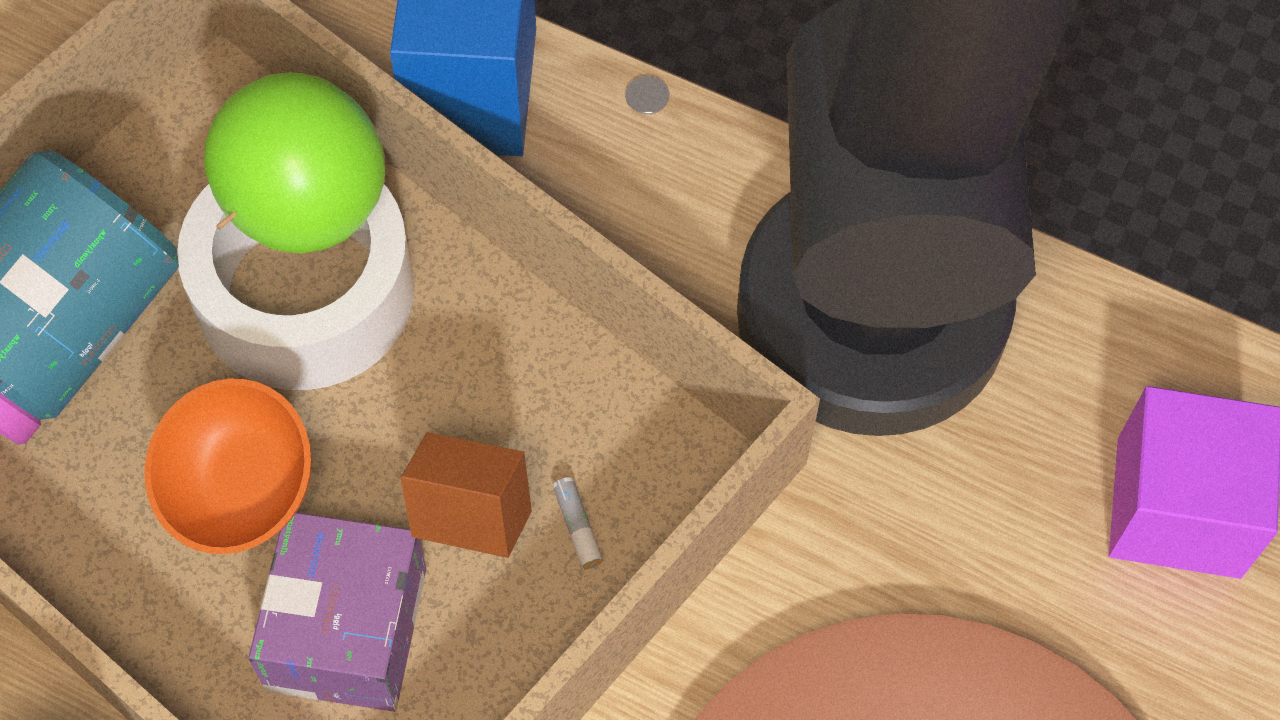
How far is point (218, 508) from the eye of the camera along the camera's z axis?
936 mm

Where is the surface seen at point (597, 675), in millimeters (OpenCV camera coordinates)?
(-19, 139, 913)

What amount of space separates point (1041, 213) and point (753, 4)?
0.38 metres

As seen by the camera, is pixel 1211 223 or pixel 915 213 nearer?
pixel 915 213

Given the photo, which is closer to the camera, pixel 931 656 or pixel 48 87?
pixel 931 656

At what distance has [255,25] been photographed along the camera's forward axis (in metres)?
1.05

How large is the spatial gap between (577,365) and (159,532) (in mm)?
215

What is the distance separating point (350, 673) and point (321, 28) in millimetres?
324

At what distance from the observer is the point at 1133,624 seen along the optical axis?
0.96 meters

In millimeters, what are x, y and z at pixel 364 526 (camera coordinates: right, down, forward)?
(-123, 74, 923)

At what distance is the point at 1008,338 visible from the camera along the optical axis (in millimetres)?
1003

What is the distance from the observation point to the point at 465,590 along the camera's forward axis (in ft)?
3.17

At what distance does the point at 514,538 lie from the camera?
91.1 centimetres

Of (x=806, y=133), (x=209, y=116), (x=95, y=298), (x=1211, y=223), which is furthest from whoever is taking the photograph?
(x=1211, y=223)

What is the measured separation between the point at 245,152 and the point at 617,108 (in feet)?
0.76

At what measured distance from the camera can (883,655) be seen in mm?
941

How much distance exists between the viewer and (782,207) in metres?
1.02

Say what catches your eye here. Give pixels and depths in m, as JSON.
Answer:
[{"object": "coin", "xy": [647, 95], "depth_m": 1.087}]
